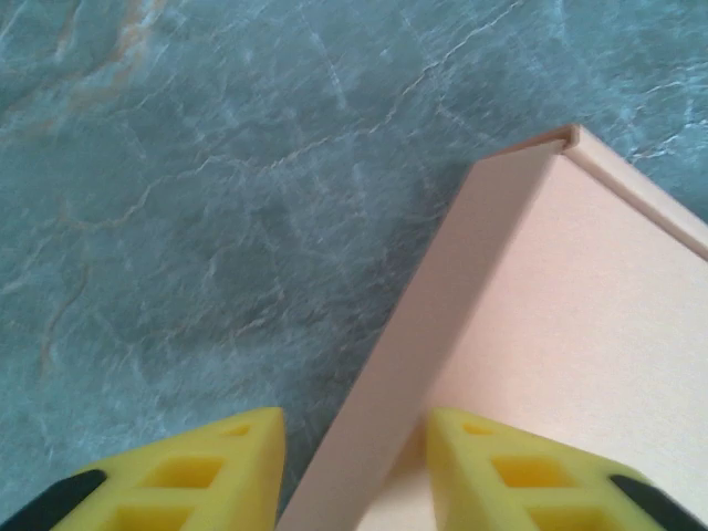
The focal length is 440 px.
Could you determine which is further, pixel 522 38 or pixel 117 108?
pixel 522 38

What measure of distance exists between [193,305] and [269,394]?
0.034m

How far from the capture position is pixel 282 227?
123 mm

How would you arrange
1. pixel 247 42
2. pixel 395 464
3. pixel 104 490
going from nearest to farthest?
pixel 104 490 < pixel 395 464 < pixel 247 42

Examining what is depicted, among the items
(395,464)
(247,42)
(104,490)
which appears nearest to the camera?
(104,490)

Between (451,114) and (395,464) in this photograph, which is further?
(451,114)

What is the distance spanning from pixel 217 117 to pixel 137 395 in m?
0.078

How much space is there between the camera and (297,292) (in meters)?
0.126

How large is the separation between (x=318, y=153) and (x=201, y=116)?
3.3 cm

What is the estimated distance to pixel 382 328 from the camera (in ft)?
0.436

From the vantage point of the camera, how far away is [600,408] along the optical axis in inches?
4.01

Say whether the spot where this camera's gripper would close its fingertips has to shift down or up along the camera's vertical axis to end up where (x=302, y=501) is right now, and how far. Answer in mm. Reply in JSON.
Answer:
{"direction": "down", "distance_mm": 30}

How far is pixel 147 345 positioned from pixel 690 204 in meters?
0.190

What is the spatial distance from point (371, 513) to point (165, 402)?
0.064m

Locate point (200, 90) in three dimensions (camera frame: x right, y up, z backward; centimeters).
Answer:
(-3.9, 4.7, -11.5)

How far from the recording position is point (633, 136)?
15.0 cm

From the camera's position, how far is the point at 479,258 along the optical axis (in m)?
0.101

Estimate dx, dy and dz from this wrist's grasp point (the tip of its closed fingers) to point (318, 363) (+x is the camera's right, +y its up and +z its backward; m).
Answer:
(-0.010, 0.006, -0.035)

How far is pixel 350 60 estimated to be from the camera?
0.124 m

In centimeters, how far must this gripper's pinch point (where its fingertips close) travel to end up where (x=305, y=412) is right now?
3.9

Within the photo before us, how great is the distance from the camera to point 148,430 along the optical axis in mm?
118

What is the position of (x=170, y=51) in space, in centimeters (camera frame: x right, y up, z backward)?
(-4.6, 5.6, -11.3)

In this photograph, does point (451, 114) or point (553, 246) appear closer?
point (553, 246)

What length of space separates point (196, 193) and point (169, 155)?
0.038 feet

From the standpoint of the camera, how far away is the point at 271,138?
0.396 feet

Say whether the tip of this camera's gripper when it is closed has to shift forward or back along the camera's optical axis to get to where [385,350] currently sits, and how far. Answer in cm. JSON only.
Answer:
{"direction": "forward", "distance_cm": 3.0}

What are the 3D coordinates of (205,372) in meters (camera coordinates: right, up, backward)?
(-0.040, -0.029, -0.121)
